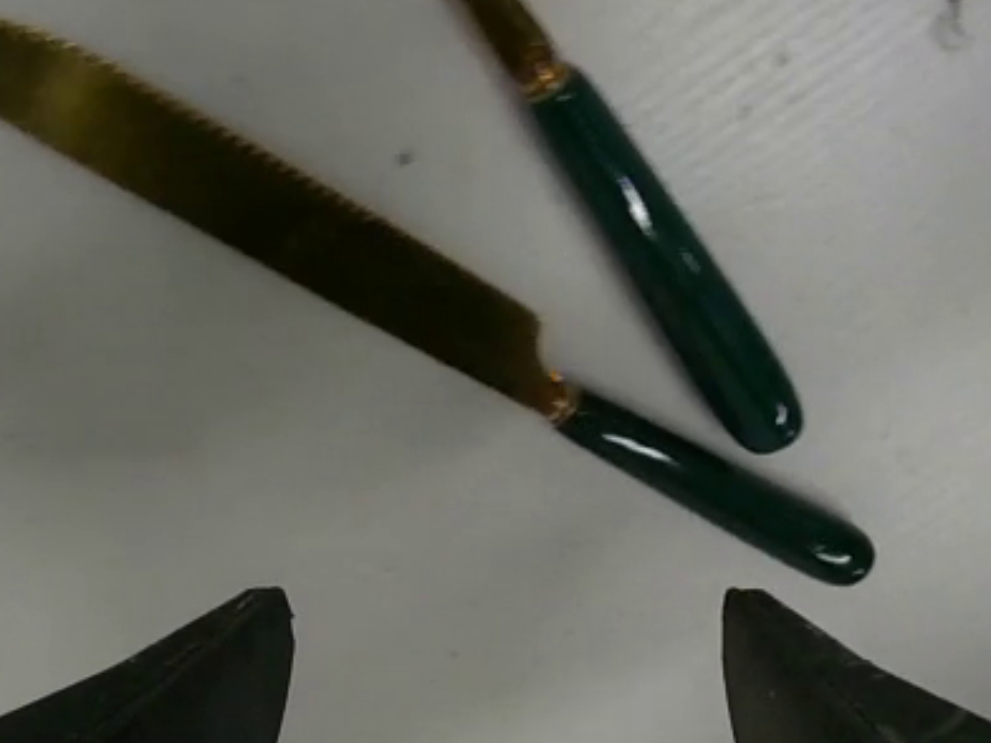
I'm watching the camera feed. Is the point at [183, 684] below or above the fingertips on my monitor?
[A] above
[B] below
B
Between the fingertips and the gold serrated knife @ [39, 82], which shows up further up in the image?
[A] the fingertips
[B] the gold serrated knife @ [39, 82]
B
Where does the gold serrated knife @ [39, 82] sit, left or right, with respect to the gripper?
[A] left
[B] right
A
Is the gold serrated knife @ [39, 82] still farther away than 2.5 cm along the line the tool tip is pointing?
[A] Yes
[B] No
A
